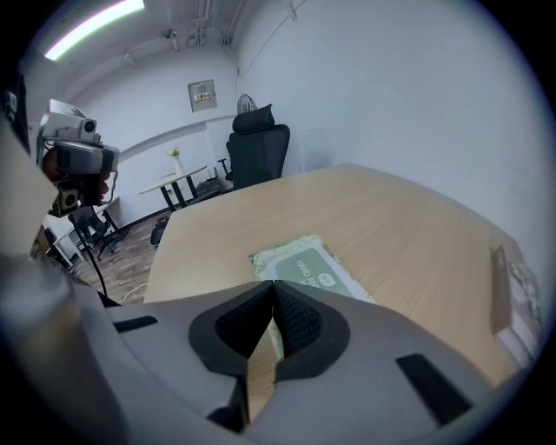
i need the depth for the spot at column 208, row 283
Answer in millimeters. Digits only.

195

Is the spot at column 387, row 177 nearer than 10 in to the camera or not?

No.

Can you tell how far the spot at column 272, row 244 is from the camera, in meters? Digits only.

0.257

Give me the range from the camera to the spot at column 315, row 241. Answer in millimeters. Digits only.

175

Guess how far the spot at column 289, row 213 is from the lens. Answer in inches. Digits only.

13.5

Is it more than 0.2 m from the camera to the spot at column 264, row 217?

Yes.

